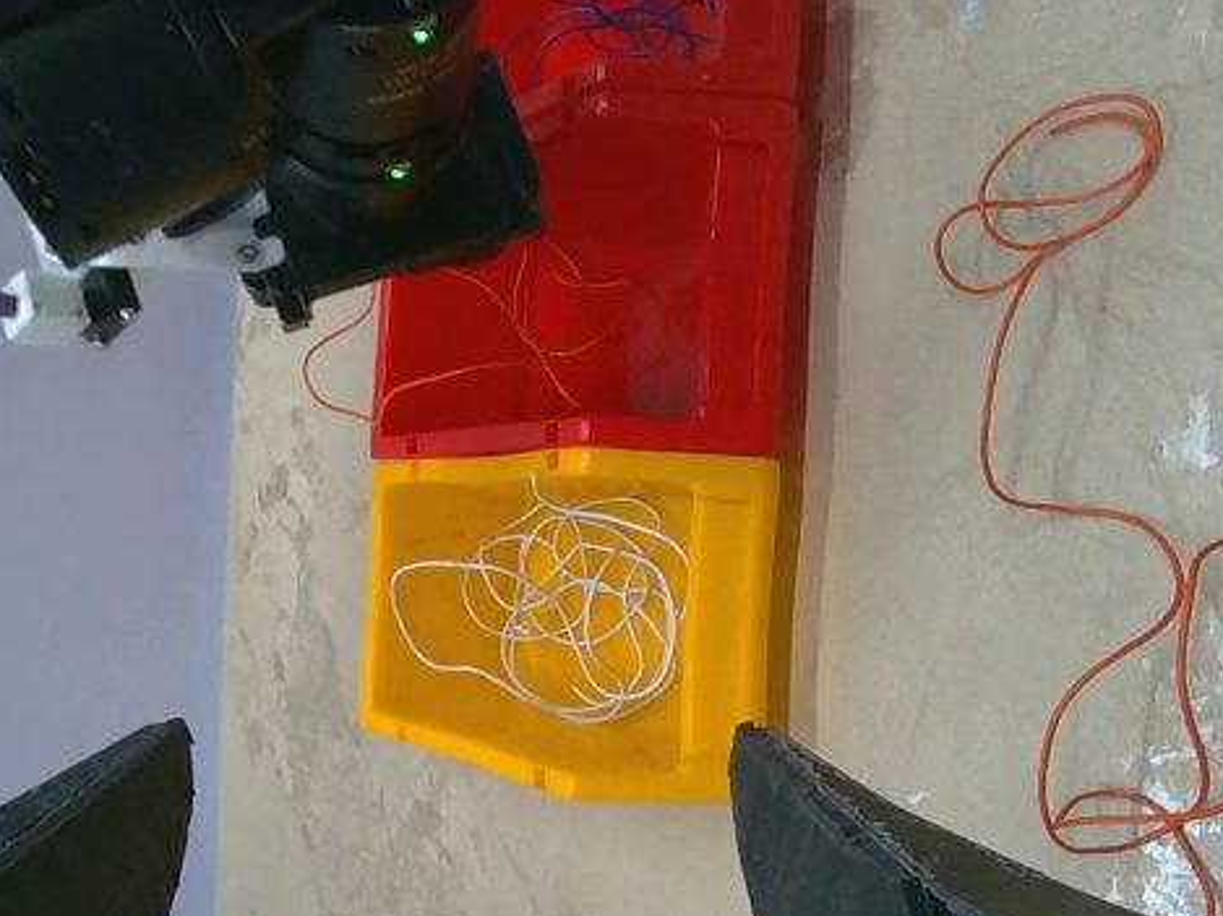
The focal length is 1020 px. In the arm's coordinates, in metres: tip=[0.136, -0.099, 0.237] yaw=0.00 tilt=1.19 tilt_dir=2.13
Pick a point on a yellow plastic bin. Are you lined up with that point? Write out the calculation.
Yellow plastic bin: at (436, 510)
Spot straight below the gripper: (1120, 705)
Error right in the image ~ -0.255 m
Error up in the image ~ 0.078 m
Image right, in the arm's axes = (cos(yaw), sin(yaw)) = (cos(0.00), sin(0.00)) = (1.000, 0.000)
Image up, in the arm's axes = (-sin(yaw), cos(yaw)) = (0.000, 1.000)
Move = error right * image right + error up * image up = -0.255 * (1.000, 0.000) + 0.078 * (0.000, 1.000) = (-0.255, 0.078) m
New position = tip + move = (0.136, -0.099) + (-0.255, 0.078) = (-0.119, -0.021) m
Distance to move = sqrt((-0.255)**2 + 0.078**2) = 0.267 m
Lined up (within 0.02 m)? 0.267 >= 0.02, so no
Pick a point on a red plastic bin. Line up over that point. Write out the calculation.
Red plastic bin: at (674, 212)
Spot straight below the gripper: (1120, 705)
Error right in the image ~ -0.155 m
Error up in the image ~ 0.193 m
Image right, in the arm's axes = (cos(yaw), sin(yaw)) = (cos(0.00), sin(0.00)) = (1.000, 0.000)
Image up, in the arm's axes = (-sin(yaw), cos(yaw)) = (0.000, 1.000)
Move = error right * image right + error up * image up = -0.155 * (1.000, 0.000) + 0.193 * (0.000, 1.000) = (-0.155, 0.193) m
New position = tip + move = (0.136, -0.099) + (-0.155, 0.193) = (-0.019, 0.094) m
Distance to move = sqrt((-0.155)**2 + 0.193**2) = 0.248 m
Lined up before the move (within 0.02 m)? 0.248 >= 0.02, so no
